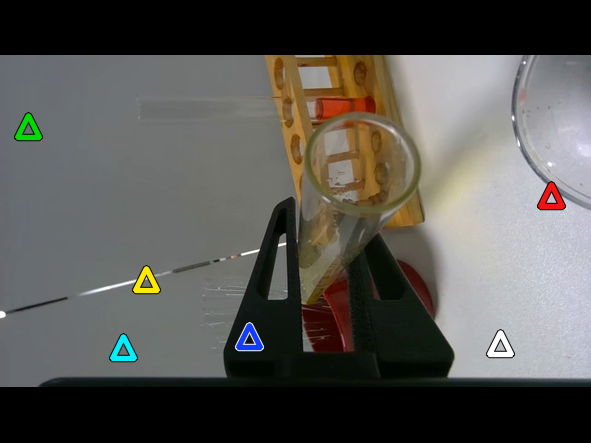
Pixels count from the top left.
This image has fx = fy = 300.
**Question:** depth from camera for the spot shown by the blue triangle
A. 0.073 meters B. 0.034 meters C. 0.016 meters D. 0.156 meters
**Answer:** A.

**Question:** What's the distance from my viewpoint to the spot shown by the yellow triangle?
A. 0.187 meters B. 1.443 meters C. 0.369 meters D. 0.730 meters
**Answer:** C.

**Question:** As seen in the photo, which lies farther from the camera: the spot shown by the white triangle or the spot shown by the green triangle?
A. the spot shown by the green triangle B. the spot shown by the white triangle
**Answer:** A.

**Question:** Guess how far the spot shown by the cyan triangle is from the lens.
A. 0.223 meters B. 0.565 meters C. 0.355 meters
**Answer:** C.

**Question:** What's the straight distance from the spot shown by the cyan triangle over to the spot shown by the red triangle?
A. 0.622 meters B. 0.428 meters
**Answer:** B.

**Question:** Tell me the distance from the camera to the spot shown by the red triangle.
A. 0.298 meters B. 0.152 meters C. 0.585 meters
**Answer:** B.

